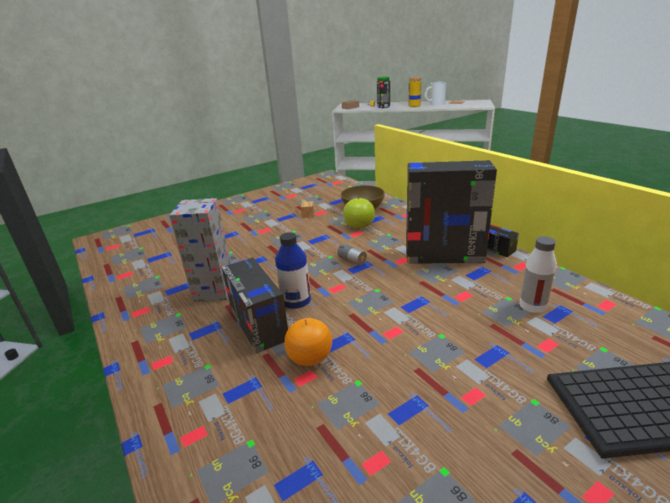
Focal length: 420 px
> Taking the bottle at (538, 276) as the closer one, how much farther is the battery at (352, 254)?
21.1cm.
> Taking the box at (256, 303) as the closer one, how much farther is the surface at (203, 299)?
18.5cm.
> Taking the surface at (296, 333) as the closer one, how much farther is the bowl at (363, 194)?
60.9cm.
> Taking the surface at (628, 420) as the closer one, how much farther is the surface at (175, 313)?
29.6cm.
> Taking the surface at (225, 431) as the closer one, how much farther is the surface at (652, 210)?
32.3cm.
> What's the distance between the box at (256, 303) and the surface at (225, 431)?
19.0cm.
